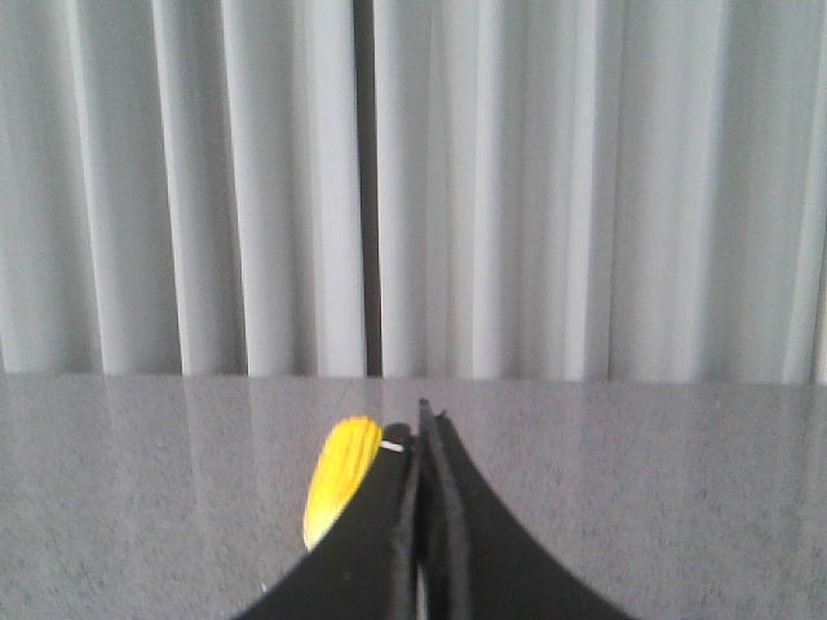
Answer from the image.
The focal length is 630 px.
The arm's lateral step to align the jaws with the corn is 5.1 cm to the left.
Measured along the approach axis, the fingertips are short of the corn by 32.8 cm.
